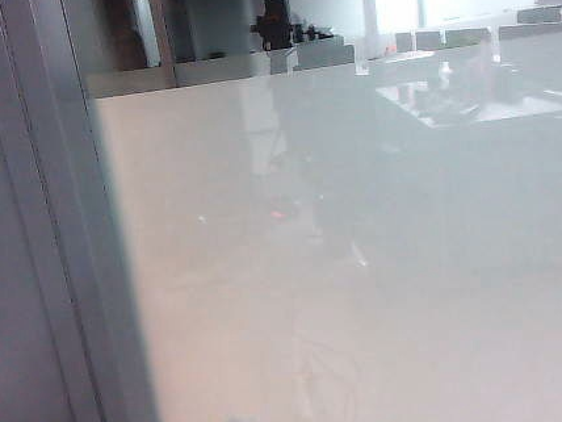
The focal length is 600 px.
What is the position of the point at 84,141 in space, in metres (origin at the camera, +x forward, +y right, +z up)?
(0.531, -0.175, 0.062)

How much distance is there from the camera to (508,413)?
568 millimetres

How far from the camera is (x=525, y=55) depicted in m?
0.496

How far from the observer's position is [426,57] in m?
0.504

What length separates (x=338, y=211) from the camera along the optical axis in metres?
0.538

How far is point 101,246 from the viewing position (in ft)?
1.805

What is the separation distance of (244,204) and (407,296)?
172mm

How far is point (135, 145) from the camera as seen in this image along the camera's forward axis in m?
0.541

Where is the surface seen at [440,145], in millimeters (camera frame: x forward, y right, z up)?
(516, 138, 57)

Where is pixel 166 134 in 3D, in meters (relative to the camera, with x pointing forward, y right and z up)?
(0.538, -0.104, 0.069)

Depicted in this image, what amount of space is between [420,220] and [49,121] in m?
0.333

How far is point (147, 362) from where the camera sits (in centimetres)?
59.2

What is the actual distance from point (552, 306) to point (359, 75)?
0.269m

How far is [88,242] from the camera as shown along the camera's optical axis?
0.536 metres

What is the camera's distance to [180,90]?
527 mm

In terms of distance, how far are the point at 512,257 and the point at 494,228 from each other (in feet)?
0.103

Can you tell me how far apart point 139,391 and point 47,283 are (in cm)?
14.2

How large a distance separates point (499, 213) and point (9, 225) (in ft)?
1.426
